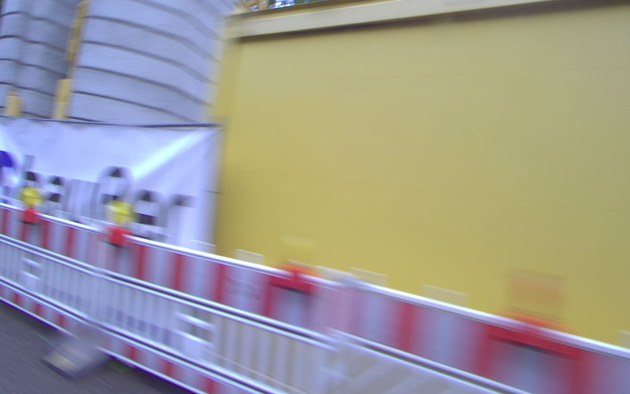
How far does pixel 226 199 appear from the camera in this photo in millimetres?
3341

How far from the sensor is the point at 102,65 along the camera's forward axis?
15.7 ft

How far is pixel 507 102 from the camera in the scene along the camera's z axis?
2.26 metres

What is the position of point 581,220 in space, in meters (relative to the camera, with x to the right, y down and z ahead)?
(1.33, 0.11, 2.02)

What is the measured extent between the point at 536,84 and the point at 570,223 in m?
0.72

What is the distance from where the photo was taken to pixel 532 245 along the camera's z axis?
213 cm

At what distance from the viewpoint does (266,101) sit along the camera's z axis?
126 inches

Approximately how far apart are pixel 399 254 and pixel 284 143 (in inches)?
45.1

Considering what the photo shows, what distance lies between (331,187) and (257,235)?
70 cm

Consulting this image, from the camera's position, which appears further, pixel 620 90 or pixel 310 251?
pixel 310 251

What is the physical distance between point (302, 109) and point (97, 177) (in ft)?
6.59

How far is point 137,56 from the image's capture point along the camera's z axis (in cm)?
482

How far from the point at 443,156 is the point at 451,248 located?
1.68 feet

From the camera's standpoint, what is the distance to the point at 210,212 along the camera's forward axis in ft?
10.7

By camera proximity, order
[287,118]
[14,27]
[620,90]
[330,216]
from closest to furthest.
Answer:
[620,90] → [330,216] → [287,118] → [14,27]

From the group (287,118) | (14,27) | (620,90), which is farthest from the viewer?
(14,27)

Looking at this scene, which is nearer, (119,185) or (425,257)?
(425,257)

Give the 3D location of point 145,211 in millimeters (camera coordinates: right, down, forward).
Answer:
(-1334, 111, 3348)

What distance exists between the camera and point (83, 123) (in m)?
3.92

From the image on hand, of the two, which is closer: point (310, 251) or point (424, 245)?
point (424, 245)

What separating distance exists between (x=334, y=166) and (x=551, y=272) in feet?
4.66

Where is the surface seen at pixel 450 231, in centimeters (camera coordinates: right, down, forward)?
(78, 19, 235)

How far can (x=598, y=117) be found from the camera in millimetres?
2015
